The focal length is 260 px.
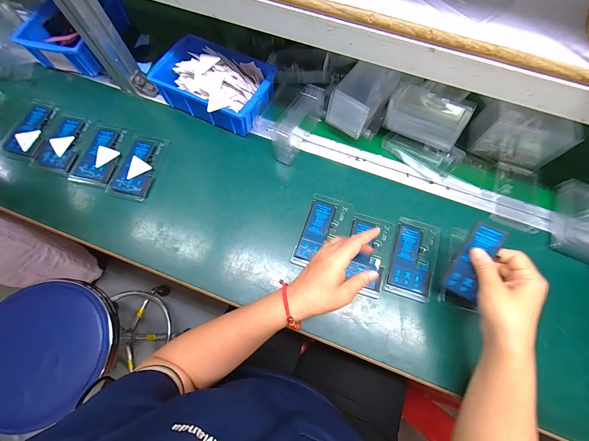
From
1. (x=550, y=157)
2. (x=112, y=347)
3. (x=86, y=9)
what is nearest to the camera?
(x=86, y=9)

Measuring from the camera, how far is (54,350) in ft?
1.978

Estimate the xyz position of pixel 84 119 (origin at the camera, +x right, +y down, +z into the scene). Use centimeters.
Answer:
(-40.3, -19.3, 50.2)

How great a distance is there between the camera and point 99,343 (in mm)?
597

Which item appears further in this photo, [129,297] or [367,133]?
[129,297]

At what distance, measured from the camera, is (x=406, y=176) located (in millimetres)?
490

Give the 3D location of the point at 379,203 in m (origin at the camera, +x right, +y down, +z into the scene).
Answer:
(0.148, -0.030, 0.455)

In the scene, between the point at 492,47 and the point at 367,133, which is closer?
the point at 492,47

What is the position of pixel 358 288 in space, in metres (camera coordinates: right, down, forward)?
(0.083, 0.089, 0.343)

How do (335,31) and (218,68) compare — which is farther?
(218,68)

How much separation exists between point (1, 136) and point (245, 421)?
0.662m

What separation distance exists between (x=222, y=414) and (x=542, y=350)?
18.94 inches

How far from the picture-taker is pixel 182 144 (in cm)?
50.5

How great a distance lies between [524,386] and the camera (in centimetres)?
29.0

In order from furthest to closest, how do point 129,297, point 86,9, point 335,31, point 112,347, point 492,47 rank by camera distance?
1. point 129,297
2. point 112,347
3. point 86,9
4. point 335,31
5. point 492,47

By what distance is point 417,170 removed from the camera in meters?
0.487

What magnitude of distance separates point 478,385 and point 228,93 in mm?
560

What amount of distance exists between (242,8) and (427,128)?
1.131ft

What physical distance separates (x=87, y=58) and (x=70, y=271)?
2.414 ft

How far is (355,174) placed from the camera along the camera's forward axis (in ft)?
1.570

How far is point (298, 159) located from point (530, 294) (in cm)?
38.1

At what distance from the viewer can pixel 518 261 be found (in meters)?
0.332

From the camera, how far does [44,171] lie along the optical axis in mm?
481
